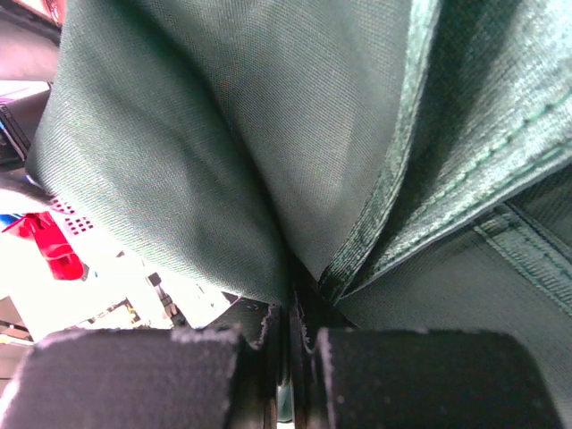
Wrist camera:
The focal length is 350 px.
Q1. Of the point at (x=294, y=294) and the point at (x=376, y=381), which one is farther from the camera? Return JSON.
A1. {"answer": "point at (x=294, y=294)"}

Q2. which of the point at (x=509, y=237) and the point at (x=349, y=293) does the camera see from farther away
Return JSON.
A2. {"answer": "point at (x=349, y=293)"}

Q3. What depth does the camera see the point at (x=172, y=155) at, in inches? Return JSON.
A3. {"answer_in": 3.8}

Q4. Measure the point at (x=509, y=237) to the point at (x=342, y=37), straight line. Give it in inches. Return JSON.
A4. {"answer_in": 2.0}

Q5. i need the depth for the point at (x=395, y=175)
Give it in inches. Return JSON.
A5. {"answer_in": 3.0}

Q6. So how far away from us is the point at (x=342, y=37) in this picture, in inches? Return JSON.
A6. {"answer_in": 2.8}

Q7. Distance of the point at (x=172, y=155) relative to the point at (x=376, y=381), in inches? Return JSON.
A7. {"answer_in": 3.3}

